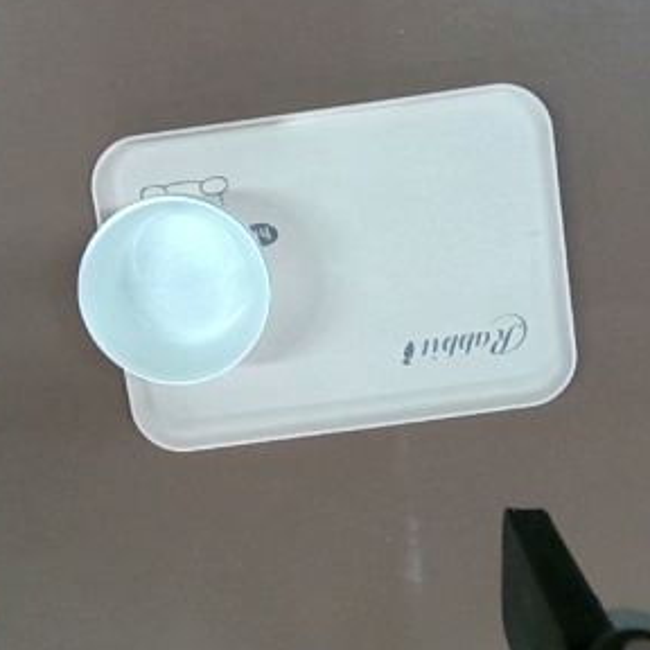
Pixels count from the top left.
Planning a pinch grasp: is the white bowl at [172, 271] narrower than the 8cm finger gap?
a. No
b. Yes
a. No
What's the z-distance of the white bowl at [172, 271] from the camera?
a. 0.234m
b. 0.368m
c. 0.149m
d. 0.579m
d. 0.579m
